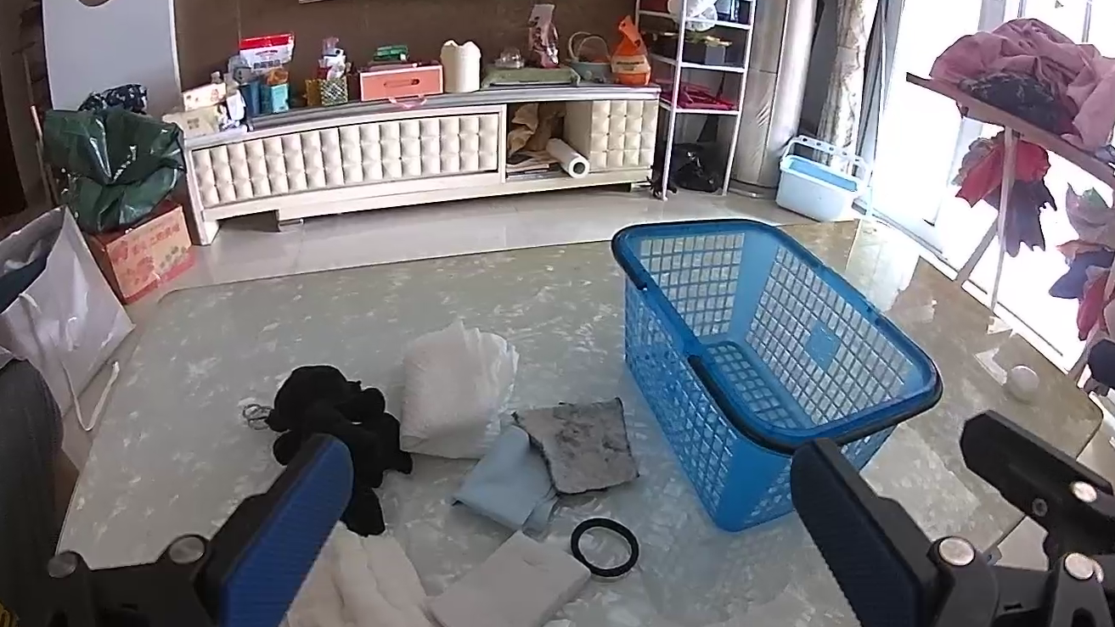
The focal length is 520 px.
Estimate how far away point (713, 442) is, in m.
0.316
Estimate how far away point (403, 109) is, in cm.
152.3
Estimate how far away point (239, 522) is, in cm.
6.9
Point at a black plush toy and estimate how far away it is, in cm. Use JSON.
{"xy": [315, 400], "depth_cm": 36.7}
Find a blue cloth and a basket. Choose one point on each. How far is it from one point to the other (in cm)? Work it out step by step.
Blue cloth: at (509, 485), depth ≈ 35.7 cm
Basket: at (754, 355), depth ≈ 49.9 cm
Offset across the image ≈ 24.3 cm
Depth offset = 49.9 - 35.7 = 14.2 cm
Total distance = √(offset across the image² + depth offset²) = √(24.3² + 14.2²) = 28.1 cm
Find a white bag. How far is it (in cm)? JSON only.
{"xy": [457, 374], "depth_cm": 41.3}
